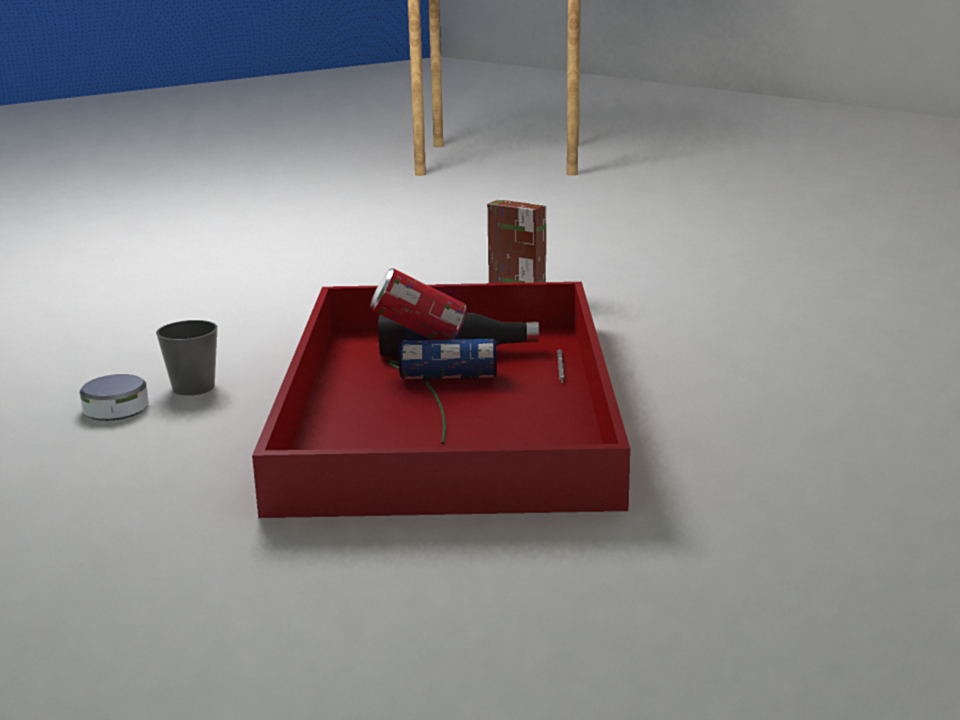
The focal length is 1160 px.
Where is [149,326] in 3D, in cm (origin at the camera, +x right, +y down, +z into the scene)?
(-52.9, -5.4, 185.6)

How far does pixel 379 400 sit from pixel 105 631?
0.564 m

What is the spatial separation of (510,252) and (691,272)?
1.207 feet

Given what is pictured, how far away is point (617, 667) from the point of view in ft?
3.256

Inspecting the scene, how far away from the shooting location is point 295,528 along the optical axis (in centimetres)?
123.0

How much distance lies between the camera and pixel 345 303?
1785 millimetres

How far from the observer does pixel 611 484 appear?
1240mm

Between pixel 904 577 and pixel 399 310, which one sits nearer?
pixel 904 577

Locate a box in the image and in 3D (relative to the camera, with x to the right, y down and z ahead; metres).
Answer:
(516, 242), at (0.060, -0.192, 1.900)

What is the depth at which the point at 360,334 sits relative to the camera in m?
1.792

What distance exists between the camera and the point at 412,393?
156.5cm

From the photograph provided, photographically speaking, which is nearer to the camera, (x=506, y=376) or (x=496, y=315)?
(x=506, y=376)

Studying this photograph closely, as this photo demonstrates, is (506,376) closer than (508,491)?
No

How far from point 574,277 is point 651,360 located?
0.424m

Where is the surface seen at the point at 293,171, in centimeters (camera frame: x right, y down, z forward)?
(-47.9, -48.4, 298.0)

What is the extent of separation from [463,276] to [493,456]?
0.891 m

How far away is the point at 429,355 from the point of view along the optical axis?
1.576 meters

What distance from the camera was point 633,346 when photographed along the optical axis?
5.667ft
